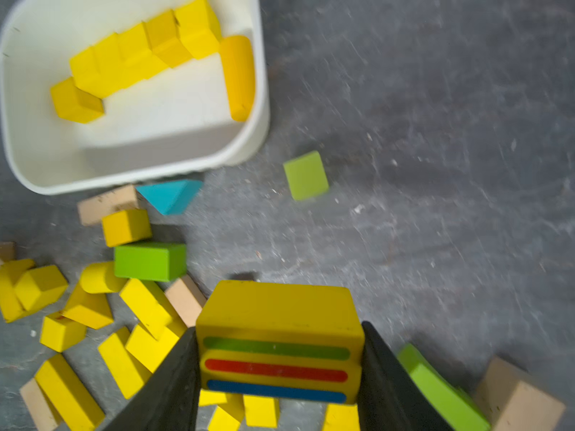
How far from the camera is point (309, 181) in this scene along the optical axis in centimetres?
19.6

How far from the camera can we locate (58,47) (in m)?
0.228

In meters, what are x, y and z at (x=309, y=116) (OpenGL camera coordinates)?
(0.020, 0.086, -0.224)

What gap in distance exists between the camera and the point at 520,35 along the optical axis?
197mm

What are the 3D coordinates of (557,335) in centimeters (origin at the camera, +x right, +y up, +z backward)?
(20.7, -8.6, -20.2)

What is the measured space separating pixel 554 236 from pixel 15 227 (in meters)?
0.557

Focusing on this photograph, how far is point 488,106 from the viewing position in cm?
20.2

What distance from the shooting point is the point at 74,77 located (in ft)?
0.744

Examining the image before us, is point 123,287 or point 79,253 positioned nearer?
point 123,287

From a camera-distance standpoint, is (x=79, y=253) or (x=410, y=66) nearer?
(x=410, y=66)

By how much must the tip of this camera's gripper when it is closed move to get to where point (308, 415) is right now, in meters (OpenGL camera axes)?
(0.024, -0.127, -0.138)

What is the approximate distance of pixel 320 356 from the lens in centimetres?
8.1

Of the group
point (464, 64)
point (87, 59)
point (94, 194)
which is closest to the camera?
point (464, 64)

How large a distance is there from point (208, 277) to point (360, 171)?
17.7 cm

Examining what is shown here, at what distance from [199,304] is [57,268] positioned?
0.194 meters

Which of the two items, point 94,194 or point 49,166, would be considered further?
point 94,194

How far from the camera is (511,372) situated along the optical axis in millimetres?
187

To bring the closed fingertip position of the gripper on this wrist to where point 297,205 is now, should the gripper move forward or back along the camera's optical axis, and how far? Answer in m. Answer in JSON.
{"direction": "forward", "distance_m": 0.132}

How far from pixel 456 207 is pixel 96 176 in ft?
1.164

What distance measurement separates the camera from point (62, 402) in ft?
0.857

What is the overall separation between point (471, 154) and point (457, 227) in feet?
0.187

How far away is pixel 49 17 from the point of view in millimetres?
211

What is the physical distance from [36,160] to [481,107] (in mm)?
399

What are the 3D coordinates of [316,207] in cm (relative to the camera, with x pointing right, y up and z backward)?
(2.6, 0.7, -22.6)

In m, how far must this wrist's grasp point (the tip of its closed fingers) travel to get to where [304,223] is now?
0.140

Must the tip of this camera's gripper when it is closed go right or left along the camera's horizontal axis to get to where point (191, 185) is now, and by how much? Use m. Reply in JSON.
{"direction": "left", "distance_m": 0.087}

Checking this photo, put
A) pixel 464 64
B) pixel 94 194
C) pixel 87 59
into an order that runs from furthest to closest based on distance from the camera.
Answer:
pixel 94 194 > pixel 87 59 > pixel 464 64
